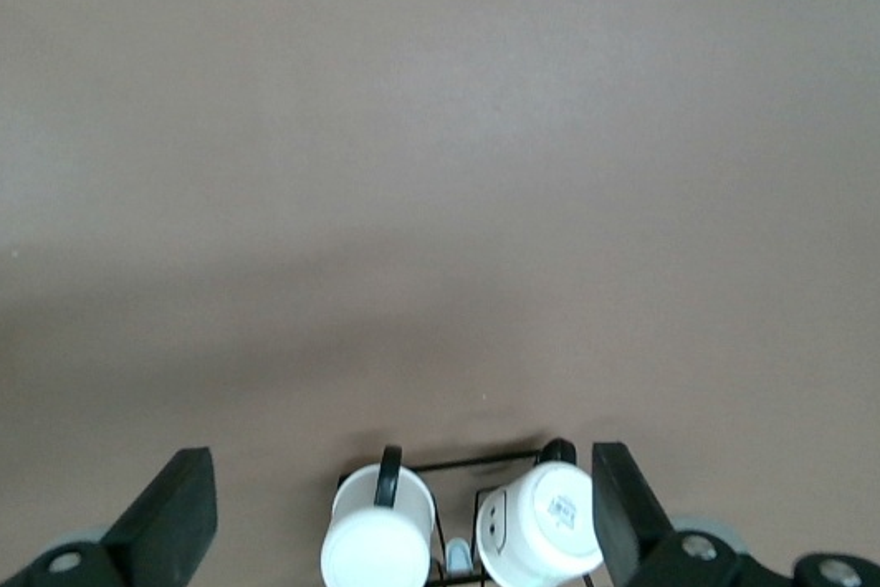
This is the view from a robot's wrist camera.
fingertip-to-cup seen at (x=374, y=549) distance: 0.386 metres
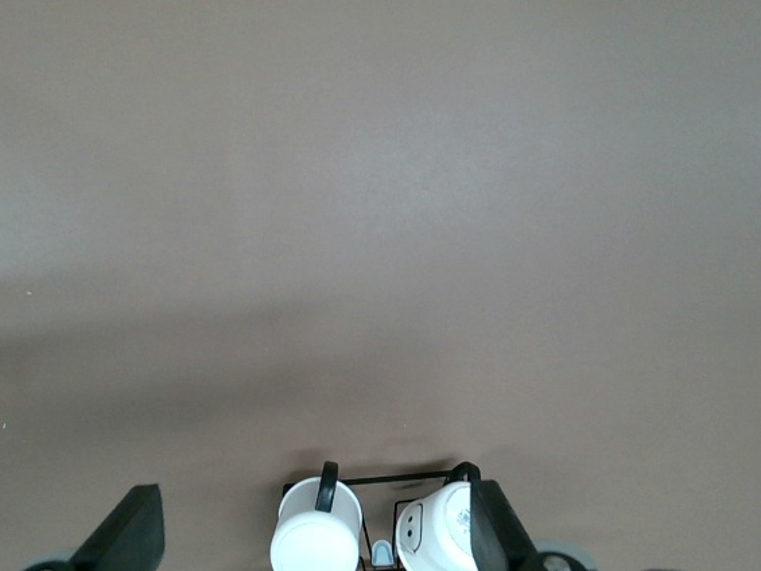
fingertip-to-cup seen at (x=314, y=544) distance: 0.373 metres
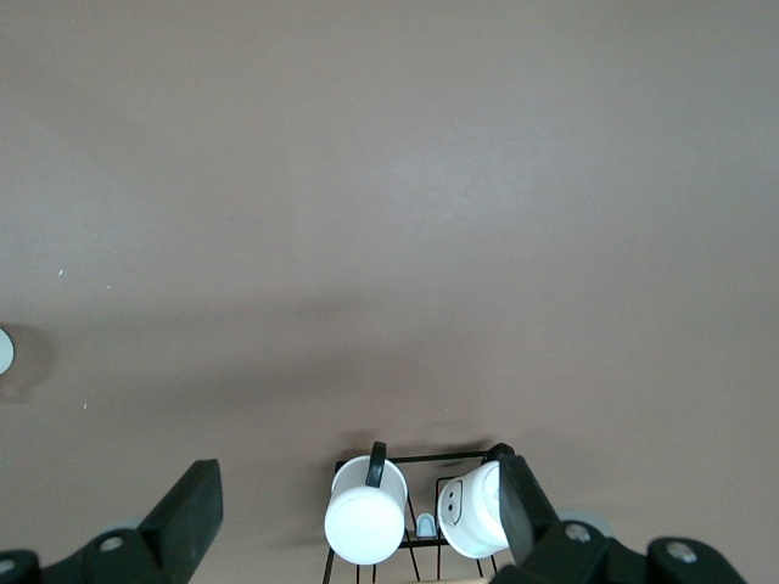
fingertip-to-cup seen at (x=369, y=493) distance: 0.367 metres
